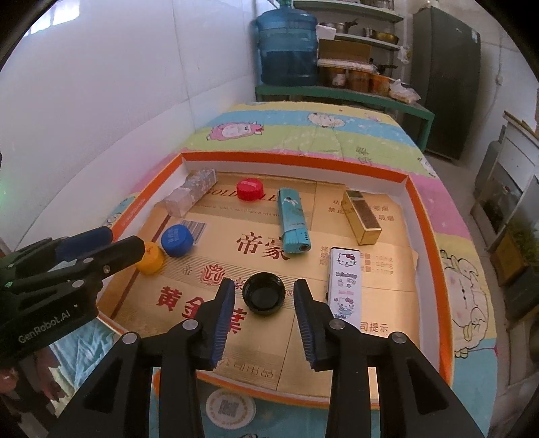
Which way sideways should the gold case near (362, 221) move so that it sits halfway across the photo horizontally?
Left.
Considering the location of the Hello Kitty case near (344, 281), what displacement along the camera's left/right, up/down and forward/back would the teal lighter near (291, 220) need to reach it?
1 inch to the right, 2 inches down, 2 inches back.
The upturned black cap near (263, 293) is the destination. Which way should the gold case near (362, 221) be pushed: left or right?
Left.
Going from the red cap near (249, 189) to the upturned black cap near (263, 293), what are the camera-frame left/right, up/down and forward/back distances?
1 inch to the right, 4 inches down, 3 inches back.
In image coordinates, must the gold case near (362, 221) move up or down to reach the upturned black cap near (263, 293)?
Down.
I need to know whether the upturned black cap near (263, 293) is too wide for fingers that open to 0.6 inches. Is it?
Yes.
